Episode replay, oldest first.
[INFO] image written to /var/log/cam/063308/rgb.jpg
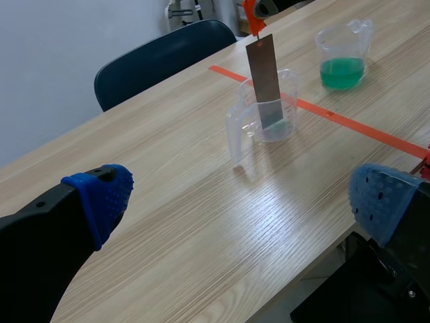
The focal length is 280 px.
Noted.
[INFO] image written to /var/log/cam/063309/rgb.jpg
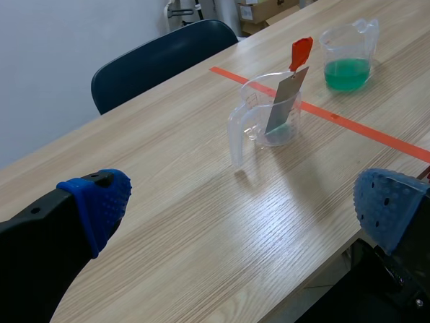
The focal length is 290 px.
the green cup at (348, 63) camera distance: 47.2 cm
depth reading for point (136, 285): 33.1 cm
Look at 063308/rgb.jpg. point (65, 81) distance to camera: 98.3 cm
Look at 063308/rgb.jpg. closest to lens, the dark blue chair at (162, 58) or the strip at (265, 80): the strip
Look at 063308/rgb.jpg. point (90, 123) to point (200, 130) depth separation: 14.2 cm
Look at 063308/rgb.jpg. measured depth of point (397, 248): 8.5 cm
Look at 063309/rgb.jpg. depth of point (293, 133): 43.5 cm
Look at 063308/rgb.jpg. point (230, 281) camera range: 29.9 cm
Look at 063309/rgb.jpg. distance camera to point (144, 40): 186.1 cm
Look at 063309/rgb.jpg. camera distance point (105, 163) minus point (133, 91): -20.0 cm
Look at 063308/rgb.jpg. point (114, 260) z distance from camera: 35.9 cm
